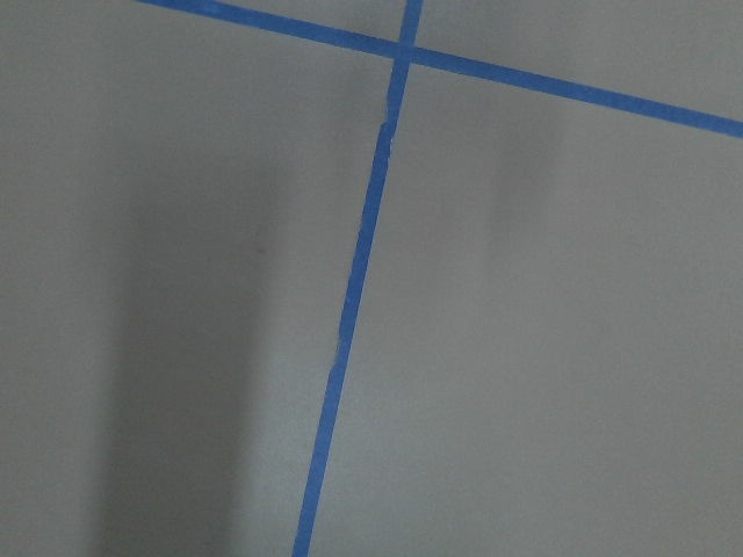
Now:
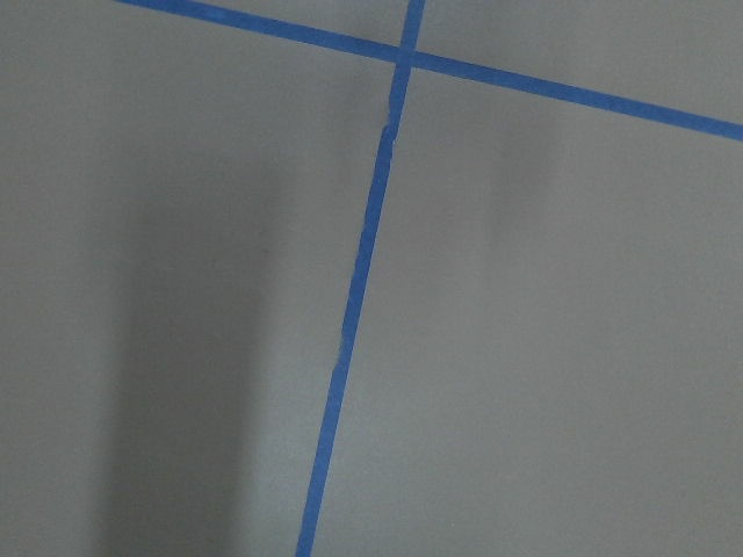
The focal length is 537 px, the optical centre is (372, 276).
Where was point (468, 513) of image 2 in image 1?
[466, 515]
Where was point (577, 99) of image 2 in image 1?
[579, 96]
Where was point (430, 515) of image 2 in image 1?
[427, 517]
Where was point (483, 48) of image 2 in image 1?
[483, 43]
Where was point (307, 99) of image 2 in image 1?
[303, 95]
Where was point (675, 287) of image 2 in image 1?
[676, 287]
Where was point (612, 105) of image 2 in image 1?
[614, 102]
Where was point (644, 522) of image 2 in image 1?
[644, 525]
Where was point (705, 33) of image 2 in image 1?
[709, 28]
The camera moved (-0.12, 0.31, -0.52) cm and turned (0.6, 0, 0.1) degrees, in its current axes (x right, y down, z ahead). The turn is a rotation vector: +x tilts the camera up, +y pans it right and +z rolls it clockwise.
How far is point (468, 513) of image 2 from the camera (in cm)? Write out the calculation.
Match in image 1: (466, 515)
Lens distortion: small
Corrected for the turn = (466, 515) rotated by (-0.6, 0, -0.1) degrees = (467, 522)
Shift in y = 522 - 513 = 9 px, too small to triangulate
Depth ≈ 36.1 cm
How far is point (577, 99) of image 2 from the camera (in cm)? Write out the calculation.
Match in image 1: (579, 96)
Lens distortion: small
Corrected for the turn = (579, 96) rotated by (-0.6, 0, -0.1) degrees = (578, 102)
Shift in y = 102 - 99 = 3 px, too small to triangulate
Depth ≈ 34.8 cm
